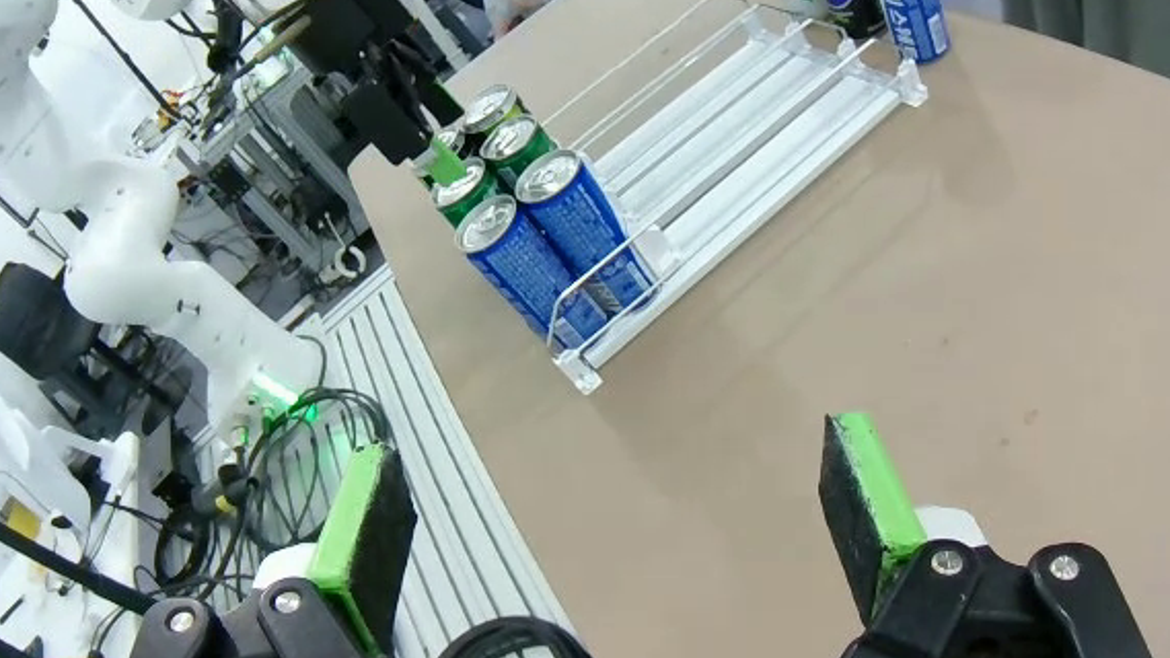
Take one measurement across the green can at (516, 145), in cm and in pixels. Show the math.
True size ≈ 4.8 cm
Edge pixels: (494, 168), (538, 125)
Size in pixels = √((538 − 494)² + (168 − 125)²) = 62 px
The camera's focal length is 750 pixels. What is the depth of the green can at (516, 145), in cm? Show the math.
Distance = focal length × true size ÷ size in pixels = 750 × 4.8 ÷ 62 = 58.1 cm
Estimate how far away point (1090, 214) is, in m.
0.45
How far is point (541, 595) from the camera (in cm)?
62.4
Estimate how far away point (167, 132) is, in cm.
230.4
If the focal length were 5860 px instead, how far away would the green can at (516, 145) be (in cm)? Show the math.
Distance = focal length × true size ÷ size in pixels = 5860 × 4.8 ÷ 62 = 453.7 cm
